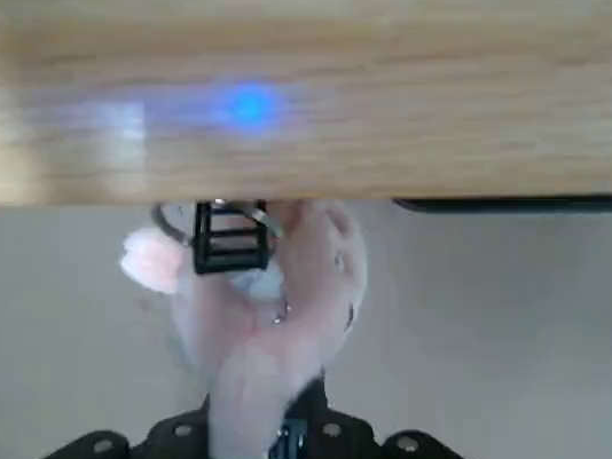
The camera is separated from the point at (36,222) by 15.8 in.
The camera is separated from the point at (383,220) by 16.1 in.
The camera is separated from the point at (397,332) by 18.0 in.
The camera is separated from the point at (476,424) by 20.0 in.
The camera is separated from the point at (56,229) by 15.9 in.
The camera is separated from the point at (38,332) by 17.6 in.
